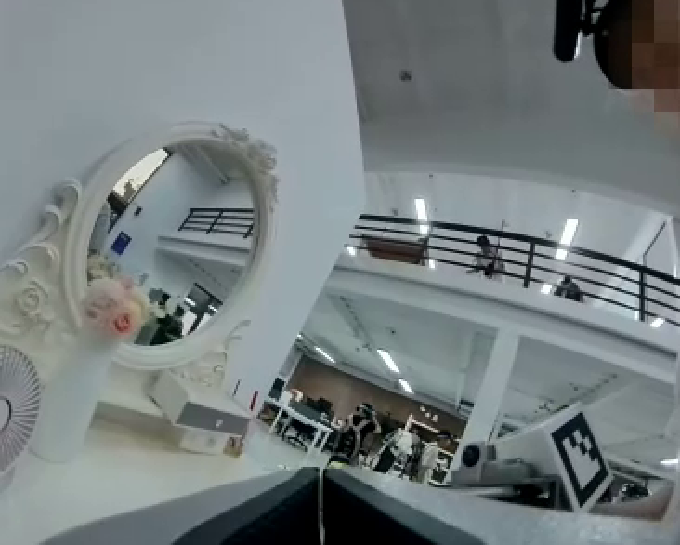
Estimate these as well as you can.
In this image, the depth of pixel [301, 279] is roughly 3.6ft.
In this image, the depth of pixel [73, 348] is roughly 1.0ft.
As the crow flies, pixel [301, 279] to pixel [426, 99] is 14.2ft.
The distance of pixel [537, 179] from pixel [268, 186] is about 14.7ft.
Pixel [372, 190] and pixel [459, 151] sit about 5.9ft from each other.
